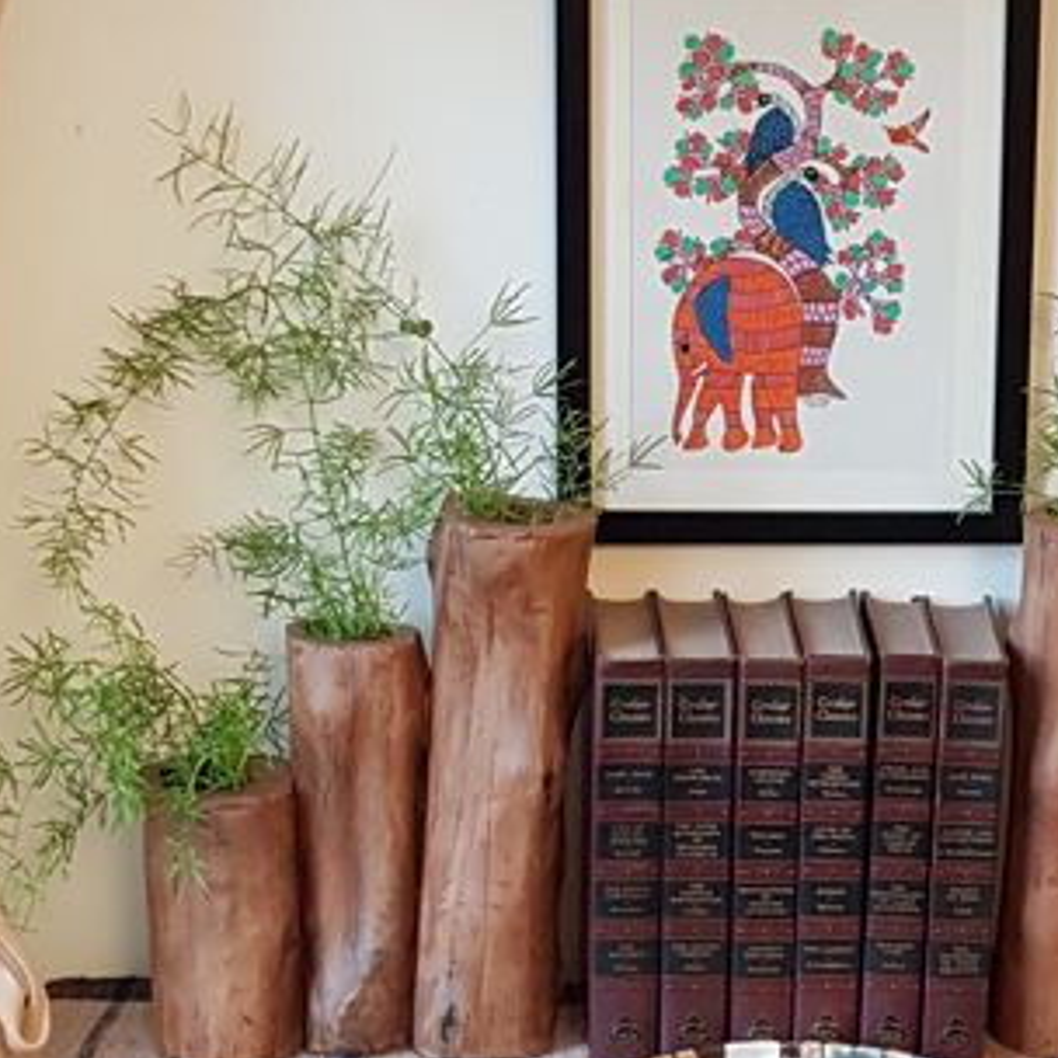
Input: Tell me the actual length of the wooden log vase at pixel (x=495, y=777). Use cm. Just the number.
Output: 27
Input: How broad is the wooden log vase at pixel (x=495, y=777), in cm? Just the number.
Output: 7
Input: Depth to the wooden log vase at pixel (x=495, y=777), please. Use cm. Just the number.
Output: 223
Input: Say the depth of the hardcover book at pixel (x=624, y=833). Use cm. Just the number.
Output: 222
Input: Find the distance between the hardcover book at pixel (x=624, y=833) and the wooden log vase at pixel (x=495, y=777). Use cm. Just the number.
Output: 7
